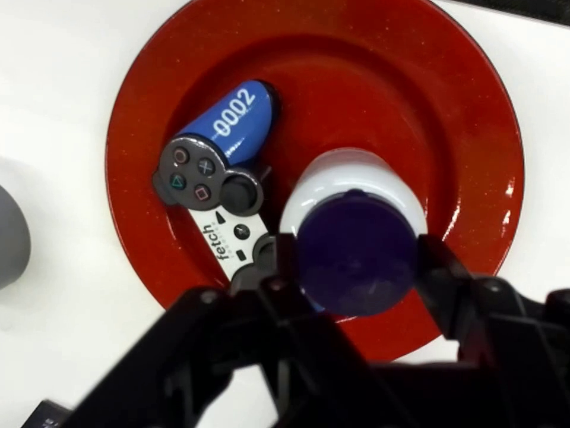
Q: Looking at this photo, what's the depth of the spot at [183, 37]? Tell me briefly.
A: 25.8 centimeters.
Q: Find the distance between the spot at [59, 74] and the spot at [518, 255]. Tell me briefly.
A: I get 33.3 centimeters.
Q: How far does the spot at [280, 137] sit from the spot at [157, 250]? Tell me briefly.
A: Roughly 11.5 centimeters in a straight line.
